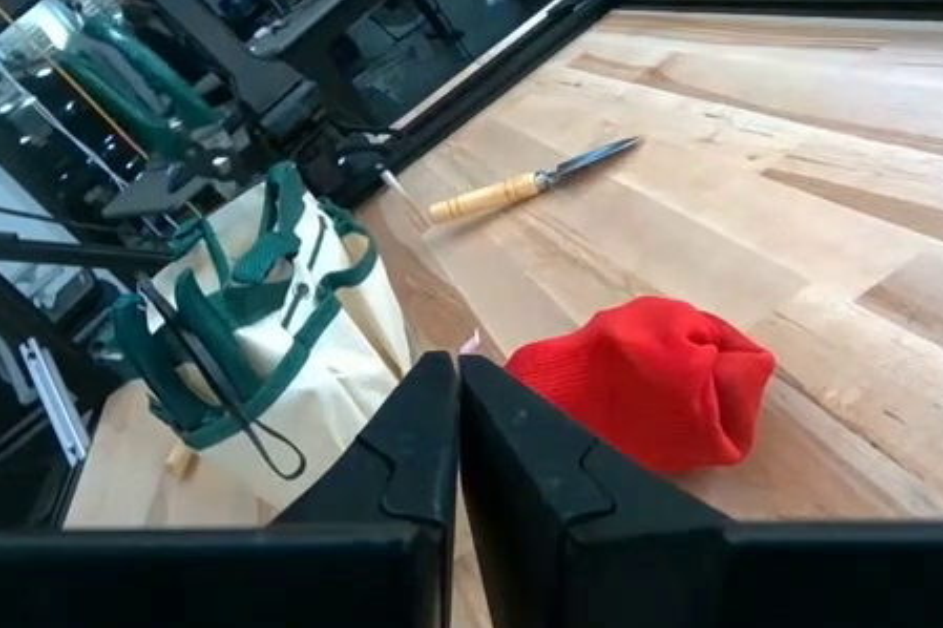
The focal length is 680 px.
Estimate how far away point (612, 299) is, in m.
0.385
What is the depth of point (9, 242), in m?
0.714
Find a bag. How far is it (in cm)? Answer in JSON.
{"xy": [276, 288], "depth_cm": 32.6}
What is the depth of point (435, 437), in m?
0.074
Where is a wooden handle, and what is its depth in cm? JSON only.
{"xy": [505, 194], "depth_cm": 53.3}
